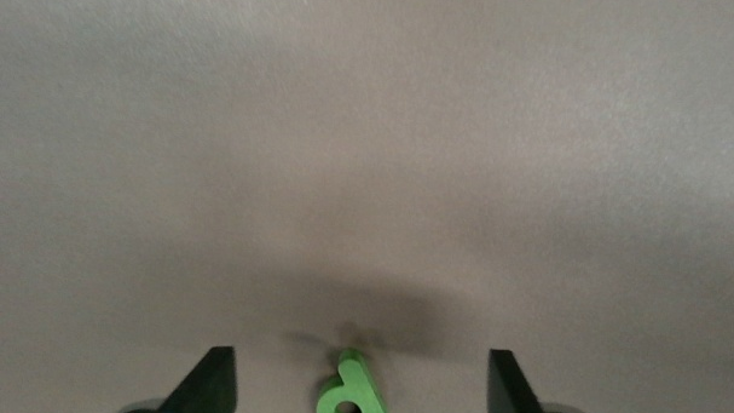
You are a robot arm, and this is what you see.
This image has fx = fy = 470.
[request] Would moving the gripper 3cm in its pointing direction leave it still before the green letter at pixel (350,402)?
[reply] No
